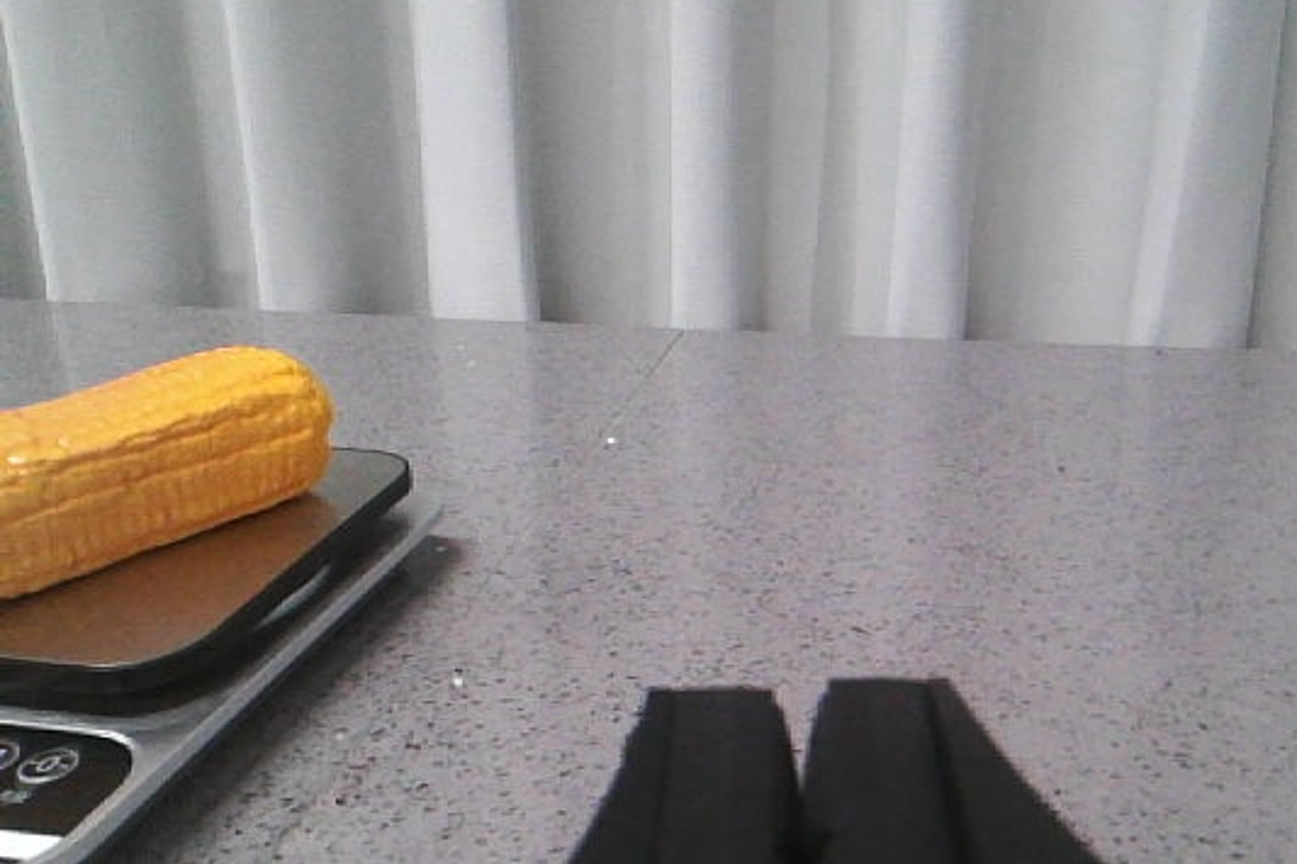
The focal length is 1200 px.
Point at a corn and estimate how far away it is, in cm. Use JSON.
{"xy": [159, 453], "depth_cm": 31.7}
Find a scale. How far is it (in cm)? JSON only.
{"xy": [132, 665], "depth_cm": 27.4}
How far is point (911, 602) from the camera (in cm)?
38.5
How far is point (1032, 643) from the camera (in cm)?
36.1
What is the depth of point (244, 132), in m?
0.70
